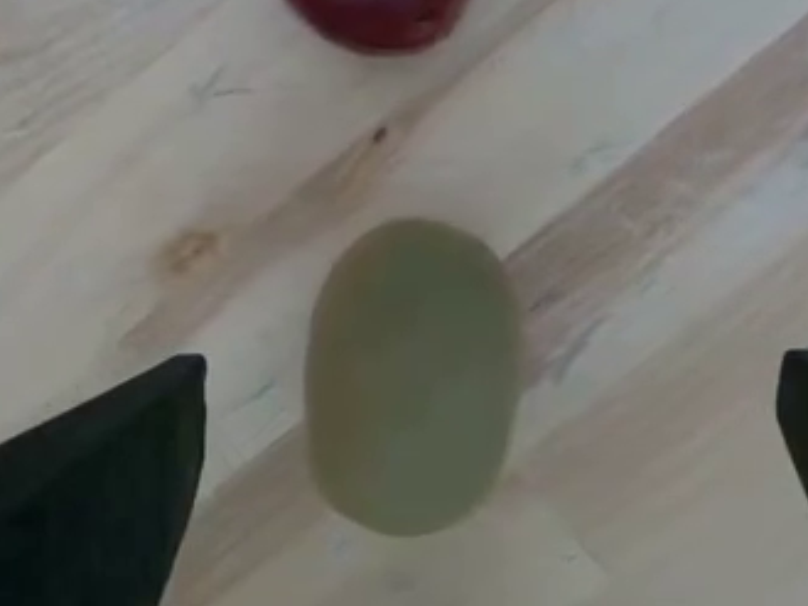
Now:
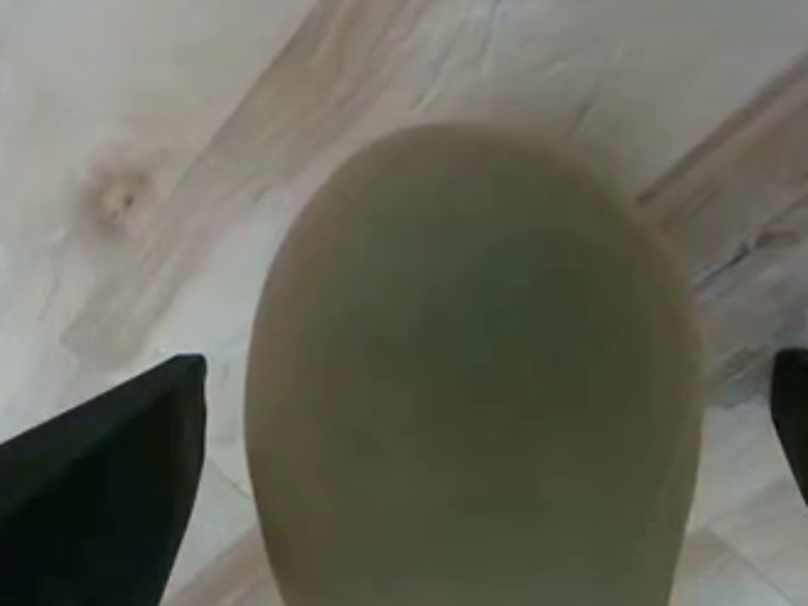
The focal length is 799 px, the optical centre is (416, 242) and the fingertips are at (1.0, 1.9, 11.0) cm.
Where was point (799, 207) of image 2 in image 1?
[563, 281]
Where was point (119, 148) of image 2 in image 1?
[199, 221]
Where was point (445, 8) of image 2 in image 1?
[405, 166]
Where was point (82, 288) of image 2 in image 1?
[147, 306]
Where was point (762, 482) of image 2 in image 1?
[537, 437]
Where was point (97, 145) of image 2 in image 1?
[185, 219]
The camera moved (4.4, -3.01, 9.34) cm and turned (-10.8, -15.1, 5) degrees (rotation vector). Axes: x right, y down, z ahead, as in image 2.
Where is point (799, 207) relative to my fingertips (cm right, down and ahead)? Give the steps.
Match in image 1: (563, 281)
Lens distortion: small
Without the rotation = (563, 281) rotated by (10.8, 15.1, -5) degrees = (797, 101)
Shift in y = 101 - 207 = -106 px
Pixels from centre = 101 - 242 = -141 px
Depth = (focal length · move down - pixels from centre · move ahead) / shift = (799 · (-3.01) - (-141) · 9.34) / (-106) = (-2404.99 - (-1316.94)) / (-106) = -1088.05 / (-106) = 10.3 cm
Right of the camera = (x - centre x) · depth / focal length = (799 - 416) · 10.3 / 799 = 4.9 cm
Down from the camera = (y - centre y) · depth / focal length = (207 - 242) · 10.3 / 799 = -0.5 cm
Offset = (right, down, depth) - fingertips = (4.9, -0.5, 10.3) - (1.0, 1.9, 11.0) = (3.9, -2.4, -0.7) cm
Between the fingers? no
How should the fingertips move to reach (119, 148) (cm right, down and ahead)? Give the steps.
Match in image 1: (199, 221)
Lens distortion: small
Without the rotation = (199, 221) rotated by (10.8, 15.1, -5) degrees = (405, 80)
Shift in x = 405 - 119 = 286 px
Pixels from centre = 405 - 416 = -11 px
Depth = (focal length · move right - pixels from centre · move ahead) / shift = (799 · 4.4 - (-11) · 9.34) / 286 = (3515.6 - (-102.74)) / 286 = 3618.34 / 286 = 12.7 cm
Right of the camera = (x - centre x) · depth / focal length = (119 - 416) · 12.7 / 799 = -4.7 cm
Down from the camera = (y - centre y) · depth / focal length = (148 - 242) · 12.7 / 799 = -1.5 cm
Offset = (right, down, depth) - fingertips = (-4.7, -1.5, 12.7) - (1.0, 1.9, 11.0) = (-5.7, -3.4, 1.7) cm
Between the fingers? no
